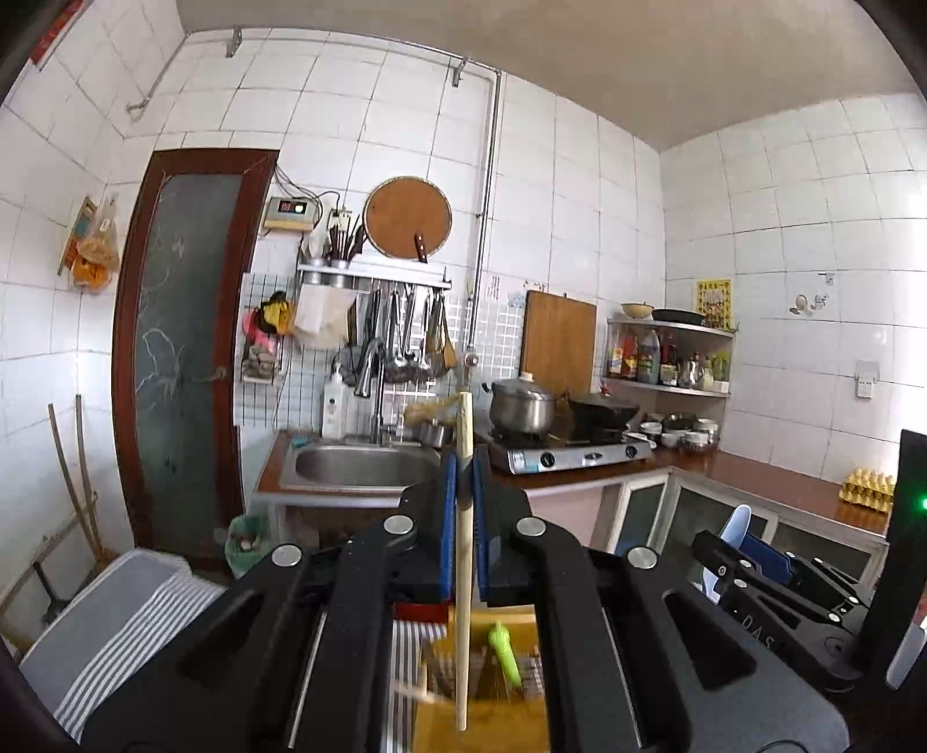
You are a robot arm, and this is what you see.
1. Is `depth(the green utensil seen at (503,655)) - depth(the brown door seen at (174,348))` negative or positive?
Negative
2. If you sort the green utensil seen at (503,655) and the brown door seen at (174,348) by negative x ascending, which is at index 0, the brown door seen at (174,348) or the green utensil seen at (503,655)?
The green utensil
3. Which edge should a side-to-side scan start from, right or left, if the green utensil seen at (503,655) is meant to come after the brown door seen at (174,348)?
Left
